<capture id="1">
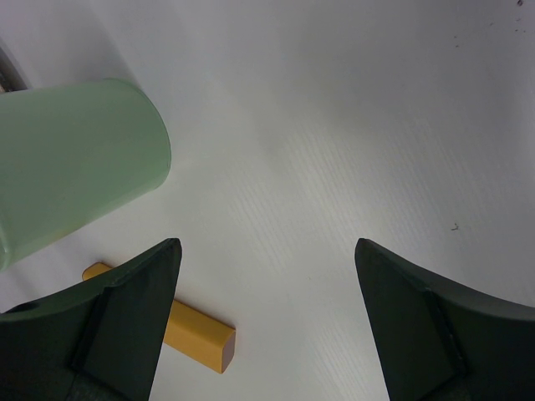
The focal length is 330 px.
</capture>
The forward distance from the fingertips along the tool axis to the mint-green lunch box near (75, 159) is 7.5 centimeters.
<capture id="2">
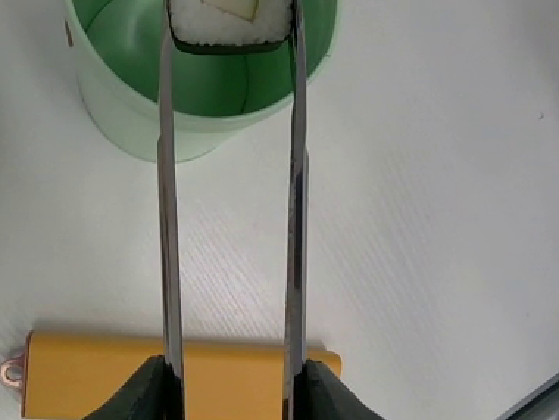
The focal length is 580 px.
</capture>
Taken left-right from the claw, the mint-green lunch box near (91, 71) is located 6.0 centimeters to the left.
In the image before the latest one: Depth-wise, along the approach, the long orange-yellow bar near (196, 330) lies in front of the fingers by 3.8 centimeters.
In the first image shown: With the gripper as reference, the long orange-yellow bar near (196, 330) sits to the left.
